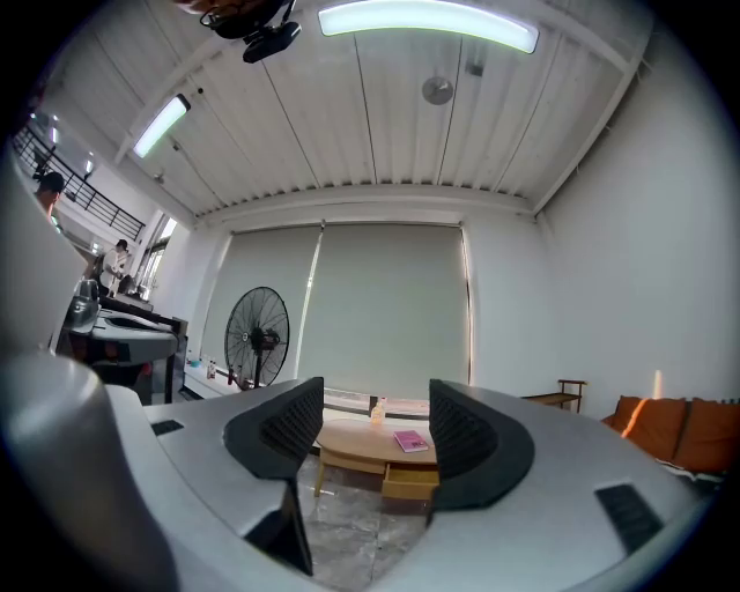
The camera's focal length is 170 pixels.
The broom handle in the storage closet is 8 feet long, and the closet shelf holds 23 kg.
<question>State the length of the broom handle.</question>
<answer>8 feet.</answer>
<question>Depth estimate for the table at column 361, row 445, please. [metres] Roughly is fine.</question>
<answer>0.9m.</answer>
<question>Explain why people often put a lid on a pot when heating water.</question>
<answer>A lid traps heat and steam, so the water boils sooner.</answer>
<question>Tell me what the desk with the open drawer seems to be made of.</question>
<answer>It seems to be made of light-coloured wood.</answer>
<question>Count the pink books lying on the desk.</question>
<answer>Just one.</answer>
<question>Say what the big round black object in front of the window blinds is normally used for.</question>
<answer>It is a fan, normally used to move air and keep people cool.</answer>
